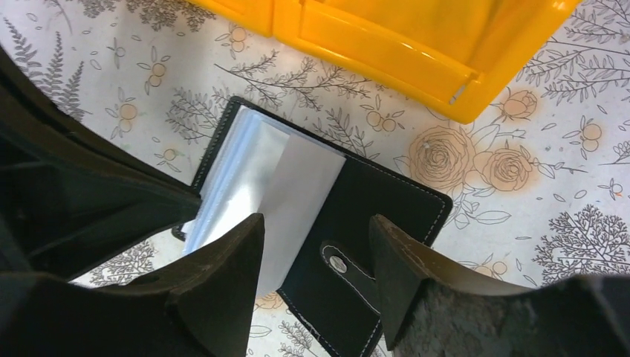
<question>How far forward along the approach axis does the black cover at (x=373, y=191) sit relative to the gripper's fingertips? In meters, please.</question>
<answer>0.026 meters</answer>
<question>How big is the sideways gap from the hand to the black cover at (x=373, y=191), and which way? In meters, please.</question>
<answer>0.031 meters right</answer>
